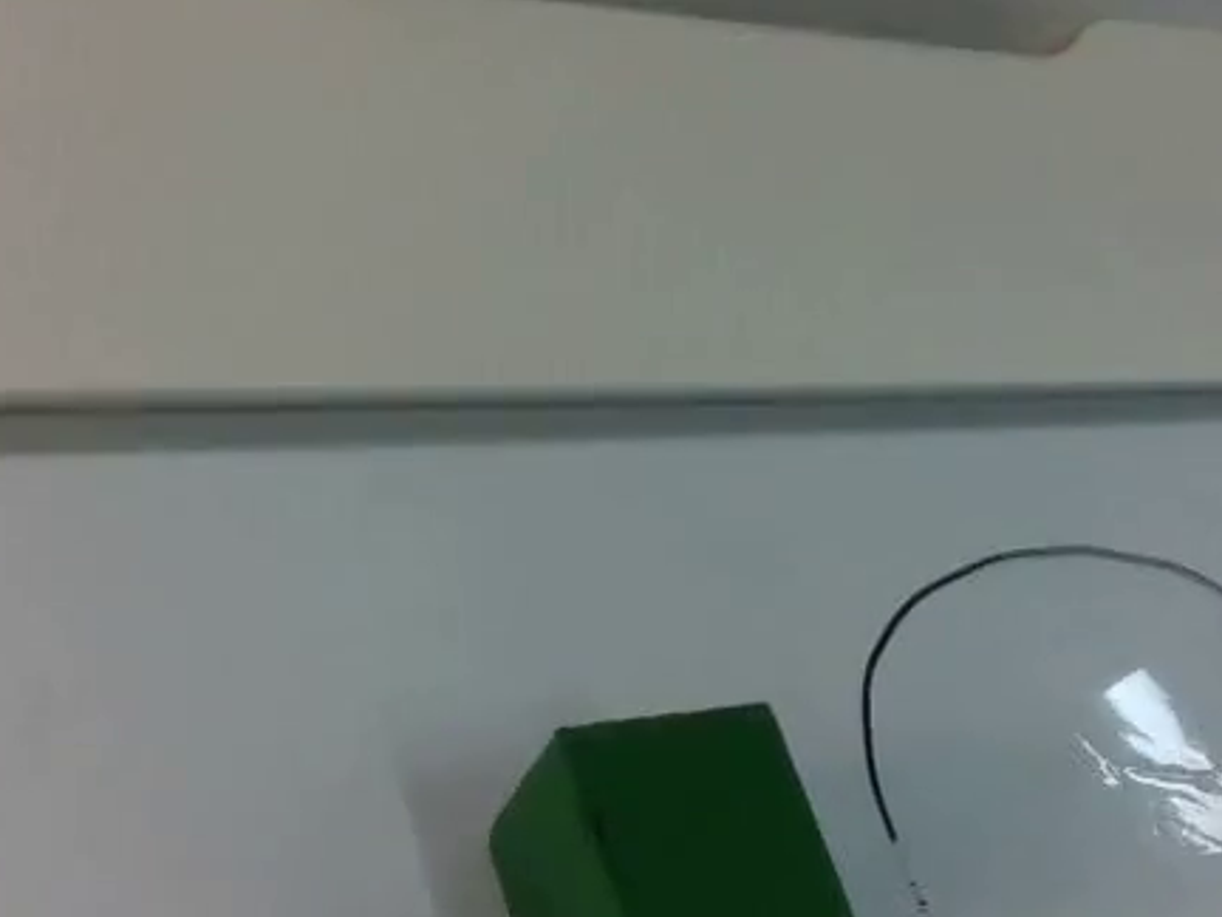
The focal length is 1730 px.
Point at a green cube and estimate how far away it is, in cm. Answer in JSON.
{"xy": [671, 875], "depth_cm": 32.8}
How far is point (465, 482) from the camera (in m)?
0.432
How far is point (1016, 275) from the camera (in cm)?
59.4
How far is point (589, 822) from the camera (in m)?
0.328
